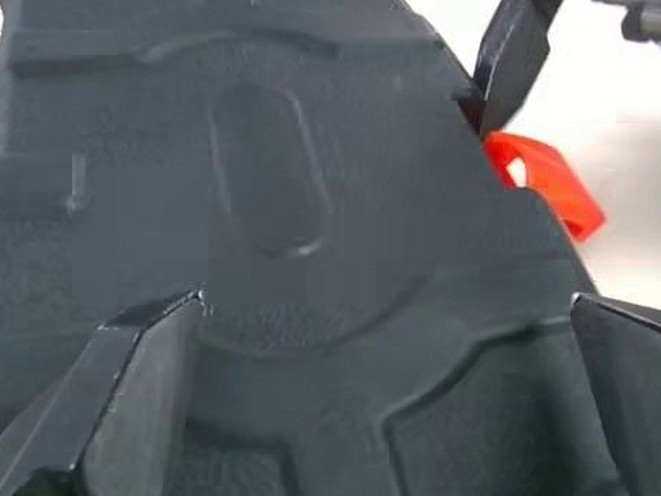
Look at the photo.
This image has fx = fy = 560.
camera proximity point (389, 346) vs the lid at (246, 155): point (389, 346)
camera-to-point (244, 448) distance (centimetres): 10
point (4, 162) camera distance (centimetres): 13
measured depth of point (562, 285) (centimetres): 12
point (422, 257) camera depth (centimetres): 13
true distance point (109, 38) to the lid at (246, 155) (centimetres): 5
